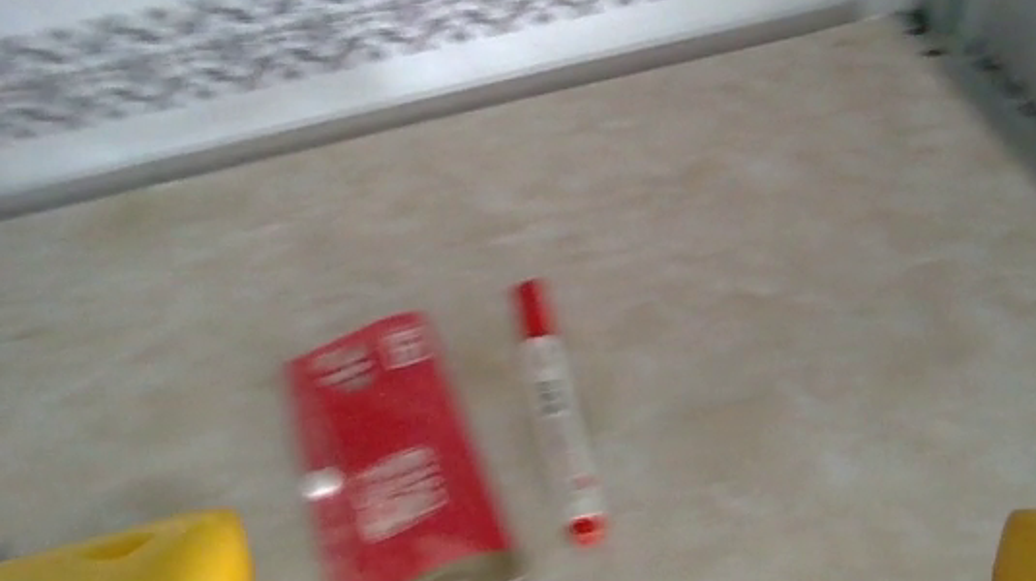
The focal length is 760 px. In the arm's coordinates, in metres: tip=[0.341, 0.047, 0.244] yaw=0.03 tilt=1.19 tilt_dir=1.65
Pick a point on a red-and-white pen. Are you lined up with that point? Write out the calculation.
Red-and-white pen: pixel (550, 407)
Going straight down, the gripper lands: below the picture
Error right in the picture ≈ -0.058 m
Error up in the picture ≈ 0.157 m
Picture right, in the arm's axes = (cos(yaw), sin(yaw)) = (cos(0.03), sin(0.03)) = (1.000, 0.030)
Picture up, in the arm's axes = (-sin(yaw), cos(yaw)) = (-0.030, 1.000)
Move = error right × picture right + error up × picture up = -0.058 × (1.000, 0.030) + 0.157 × (-0.030, 1.000) = (-0.063, 0.155) m
Goal = tip + move = (0.341, 0.047) + (-0.063, 0.155) = (0.278, 0.202) m
Length of the move = √((-0.063)² + 0.155²) = 0.167 m
Lined up (within 0.02 m)? 0.167 ≥ 0.02, so no
